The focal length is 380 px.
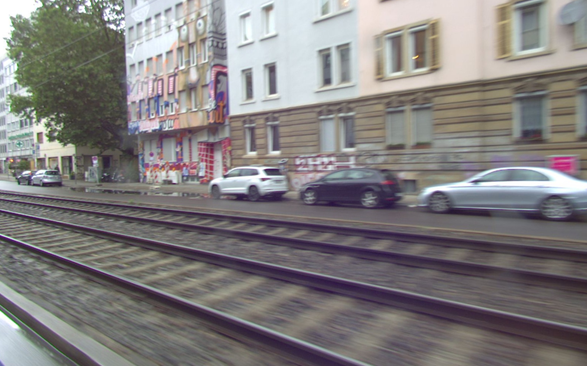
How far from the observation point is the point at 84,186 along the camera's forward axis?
3599 cm

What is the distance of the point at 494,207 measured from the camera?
10881 mm

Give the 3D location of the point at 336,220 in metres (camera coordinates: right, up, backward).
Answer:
(1.01, -0.87, -9.07)

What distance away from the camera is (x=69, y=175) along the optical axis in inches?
1786

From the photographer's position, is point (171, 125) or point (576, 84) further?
point (171, 125)

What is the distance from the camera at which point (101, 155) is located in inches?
1600

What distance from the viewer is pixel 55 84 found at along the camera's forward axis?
30511 mm

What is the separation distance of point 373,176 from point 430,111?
4.69m

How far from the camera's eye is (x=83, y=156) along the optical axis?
44.2 meters

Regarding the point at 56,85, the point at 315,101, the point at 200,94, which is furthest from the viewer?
the point at 56,85

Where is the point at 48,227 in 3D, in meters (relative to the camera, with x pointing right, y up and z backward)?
(-6.71, -1.18, -10.17)

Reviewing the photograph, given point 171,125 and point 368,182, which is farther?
point 171,125

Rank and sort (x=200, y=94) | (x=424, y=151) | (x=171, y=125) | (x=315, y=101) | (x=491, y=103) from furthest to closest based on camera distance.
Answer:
1. (x=171, y=125)
2. (x=200, y=94)
3. (x=315, y=101)
4. (x=424, y=151)
5. (x=491, y=103)

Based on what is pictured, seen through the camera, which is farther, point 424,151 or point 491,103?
point 424,151

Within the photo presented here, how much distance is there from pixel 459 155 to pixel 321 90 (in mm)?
7159

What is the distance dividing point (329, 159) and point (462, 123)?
632 centimetres

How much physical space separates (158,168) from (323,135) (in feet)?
62.2

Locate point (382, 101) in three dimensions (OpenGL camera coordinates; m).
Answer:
(3.97, 3.55, -16.83)

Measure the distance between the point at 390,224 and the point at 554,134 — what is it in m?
8.87

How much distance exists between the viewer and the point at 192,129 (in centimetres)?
2865

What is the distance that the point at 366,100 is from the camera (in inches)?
681

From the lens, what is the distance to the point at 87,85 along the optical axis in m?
32.1

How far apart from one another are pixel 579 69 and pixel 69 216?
17.6 meters
